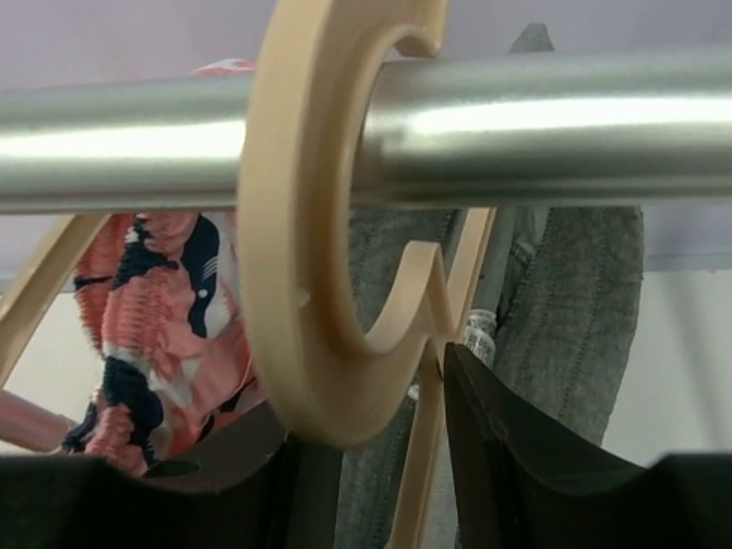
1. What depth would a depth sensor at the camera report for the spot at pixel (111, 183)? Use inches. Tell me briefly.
About 3.6in from the camera.
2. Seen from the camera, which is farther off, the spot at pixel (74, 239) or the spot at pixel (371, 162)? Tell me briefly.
The farther one is the spot at pixel (74, 239).
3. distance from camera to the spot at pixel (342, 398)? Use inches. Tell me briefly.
3.4in from the camera.
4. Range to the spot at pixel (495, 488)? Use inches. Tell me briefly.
It's about 2.9in away.
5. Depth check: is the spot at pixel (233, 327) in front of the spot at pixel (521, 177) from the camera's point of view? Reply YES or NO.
NO
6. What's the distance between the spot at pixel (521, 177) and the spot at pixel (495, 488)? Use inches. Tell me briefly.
About 1.6in apart.
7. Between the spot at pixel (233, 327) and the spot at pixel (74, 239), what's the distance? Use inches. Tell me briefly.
About 3.5in apart.
